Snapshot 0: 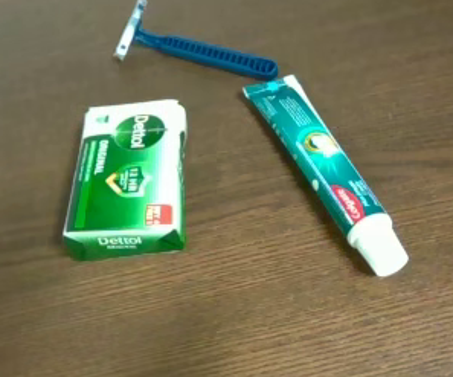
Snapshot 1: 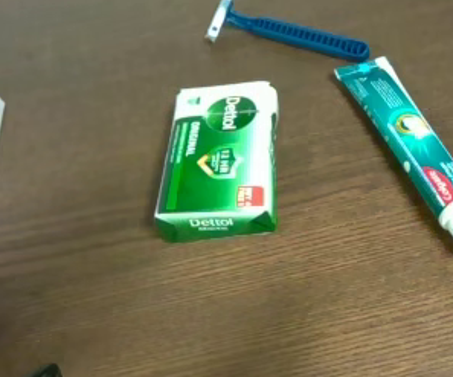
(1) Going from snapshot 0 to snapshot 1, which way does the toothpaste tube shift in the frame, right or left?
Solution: Right.
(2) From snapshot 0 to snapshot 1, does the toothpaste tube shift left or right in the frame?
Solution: Right.
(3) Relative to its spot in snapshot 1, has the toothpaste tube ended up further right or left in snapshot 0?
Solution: Left.
